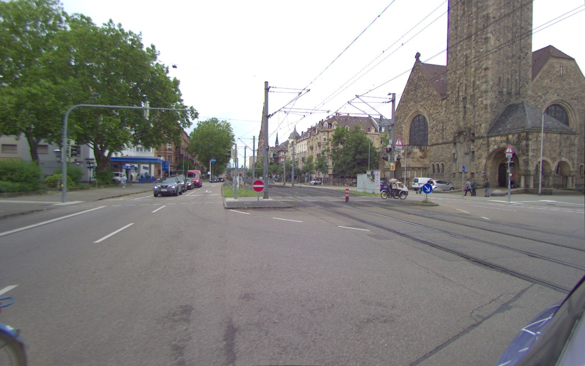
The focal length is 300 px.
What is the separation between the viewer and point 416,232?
319 inches

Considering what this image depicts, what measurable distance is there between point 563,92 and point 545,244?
164 feet

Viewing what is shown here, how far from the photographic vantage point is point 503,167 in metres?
39.3

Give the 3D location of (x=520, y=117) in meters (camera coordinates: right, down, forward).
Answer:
(26.72, -6.82, 34.87)

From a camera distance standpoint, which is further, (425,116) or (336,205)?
(425,116)

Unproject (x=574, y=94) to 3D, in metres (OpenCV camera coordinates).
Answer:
(40.27, -11.50, 42.64)

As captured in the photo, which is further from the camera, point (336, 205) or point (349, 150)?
point (349, 150)

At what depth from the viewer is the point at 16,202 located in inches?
644

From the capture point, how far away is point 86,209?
1460 cm

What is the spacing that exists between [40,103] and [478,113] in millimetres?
49723

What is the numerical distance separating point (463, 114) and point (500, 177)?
9.39 meters

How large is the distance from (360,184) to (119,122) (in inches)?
1124

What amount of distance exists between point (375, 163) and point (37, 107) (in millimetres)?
65025

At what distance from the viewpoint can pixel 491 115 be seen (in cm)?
3756

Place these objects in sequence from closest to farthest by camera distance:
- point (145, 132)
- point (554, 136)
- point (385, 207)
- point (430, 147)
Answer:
point (385, 207), point (554, 136), point (145, 132), point (430, 147)

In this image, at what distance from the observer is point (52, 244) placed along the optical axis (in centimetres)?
710

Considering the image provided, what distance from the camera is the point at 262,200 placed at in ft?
58.7

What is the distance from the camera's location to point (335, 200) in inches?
737

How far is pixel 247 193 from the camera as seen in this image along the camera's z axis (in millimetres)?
23211

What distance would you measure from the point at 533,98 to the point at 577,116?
1063cm

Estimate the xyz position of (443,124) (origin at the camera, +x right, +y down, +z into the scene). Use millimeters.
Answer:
(23040, -7824, 44880)

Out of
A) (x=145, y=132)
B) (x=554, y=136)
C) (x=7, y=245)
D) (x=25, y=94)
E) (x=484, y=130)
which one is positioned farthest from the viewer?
(x=145, y=132)

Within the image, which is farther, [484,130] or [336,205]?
[484,130]
